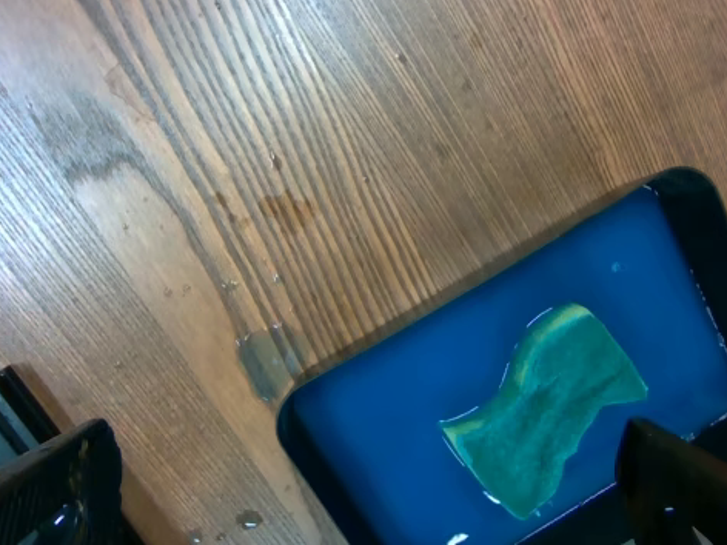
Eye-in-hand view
Measured against the claw, the sponge at column 572, row 374 lies right.
The approach depth from the fingertips to the sponge at column 572, row 374 is about 156 millimetres.
